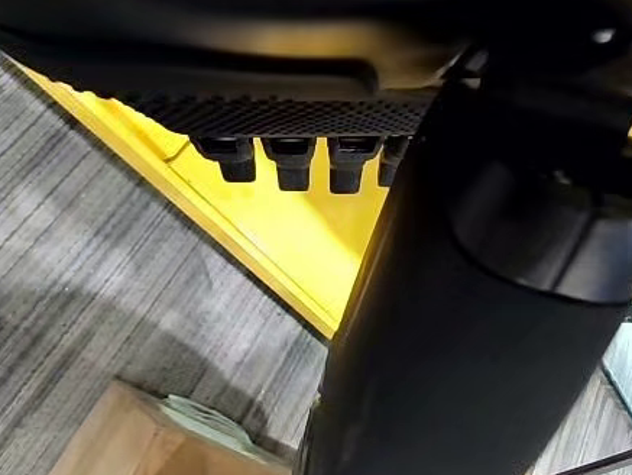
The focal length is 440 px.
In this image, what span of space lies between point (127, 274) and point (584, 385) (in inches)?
22.29

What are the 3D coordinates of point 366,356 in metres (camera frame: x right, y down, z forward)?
(0.008, 0.018, 0.067)

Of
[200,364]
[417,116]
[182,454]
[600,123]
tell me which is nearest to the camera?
[600,123]

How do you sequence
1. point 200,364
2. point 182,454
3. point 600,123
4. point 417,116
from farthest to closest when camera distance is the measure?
point 200,364 → point 182,454 → point 417,116 → point 600,123

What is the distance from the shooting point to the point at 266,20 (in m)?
0.05

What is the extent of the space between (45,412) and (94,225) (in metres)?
0.22

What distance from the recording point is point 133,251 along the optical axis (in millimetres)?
562

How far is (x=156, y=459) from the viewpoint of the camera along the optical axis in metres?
0.41

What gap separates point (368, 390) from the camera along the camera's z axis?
6.8 centimetres

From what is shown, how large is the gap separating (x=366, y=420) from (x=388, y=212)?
0.03 metres

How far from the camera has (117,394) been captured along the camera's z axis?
53.1 cm

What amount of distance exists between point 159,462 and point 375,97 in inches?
17.20

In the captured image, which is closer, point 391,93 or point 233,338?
point 391,93

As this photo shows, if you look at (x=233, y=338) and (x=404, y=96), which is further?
(x=233, y=338)

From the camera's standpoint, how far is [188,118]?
89mm

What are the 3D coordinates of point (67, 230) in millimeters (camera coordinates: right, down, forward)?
(-292, -7, 522)

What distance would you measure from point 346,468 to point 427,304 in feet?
0.11

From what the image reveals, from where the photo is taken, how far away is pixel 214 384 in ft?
2.07

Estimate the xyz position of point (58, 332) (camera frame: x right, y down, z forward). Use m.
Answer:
(-0.302, 0.112, 0.524)

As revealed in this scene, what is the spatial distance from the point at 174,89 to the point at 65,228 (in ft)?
1.75

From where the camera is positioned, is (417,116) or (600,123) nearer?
(600,123)

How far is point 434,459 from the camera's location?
71 millimetres

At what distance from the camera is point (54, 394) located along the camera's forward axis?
1.725ft
